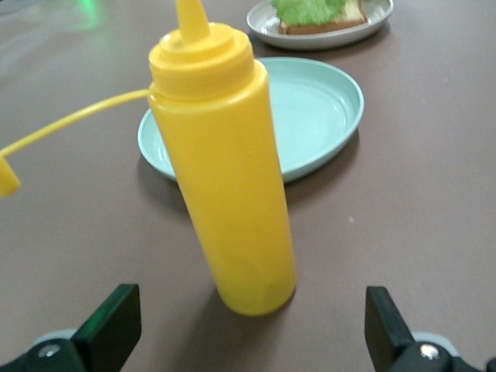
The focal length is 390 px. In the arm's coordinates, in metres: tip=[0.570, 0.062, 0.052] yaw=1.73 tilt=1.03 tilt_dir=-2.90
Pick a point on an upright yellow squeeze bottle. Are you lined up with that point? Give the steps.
Upright yellow squeeze bottle: at (224, 172)
Where the gripper would land if lowered straight down: (276, 355)
Offset right in the image ≈ -0.003 m
Offset up in the image ≈ 0.020 m
Image right, in the arm's axes = (cos(yaw), sin(yaw)) = (cos(1.73), sin(1.73)) = (-0.159, 0.987)
Image up, in the arm's axes = (-sin(yaw), cos(yaw)) = (-0.987, -0.159)
Move = offset right · image right + offset up · image up = -0.003 · (-0.159, 0.987) + 0.020 · (-0.987, -0.159) = (-0.019, -0.006) m
Target = tip + move = (0.570, 0.062) + (-0.019, -0.006) = (0.551, 0.056) m
Length of the move = √((-0.019)² + (-0.006)²) = 0.01992 m
Lined up (within 0.02 m)? 0.01992 < 0.02, so yes
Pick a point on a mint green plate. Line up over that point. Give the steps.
Mint green plate: at (315, 110)
Where the gripper would land if lowered straight down: (276, 355)
Offset right in the image ≈ 0.039 m
Offset up in the image ≈ 0.217 m
Image right, in the arm's axes = (cos(yaw), sin(yaw)) = (cos(1.73), sin(1.73)) = (-0.159, 0.987)
Image up, in the arm's axes = (-sin(yaw), cos(yaw)) = (-0.987, -0.159)
Move = offset right · image right + offset up · image up = 0.039 · (-0.159, 0.987) + 0.217 · (-0.987, -0.159) = (-0.220, 0.004) m
Target = tip + move = (0.570, 0.062) + (-0.220, 0.004) = (0.350, 0.066) m
Length of the move = √((-0.220)² + 0.004²) = 0.220 m
Lined up before the move (within 0.02 m)? 0.220 ≥ 0.02, so no
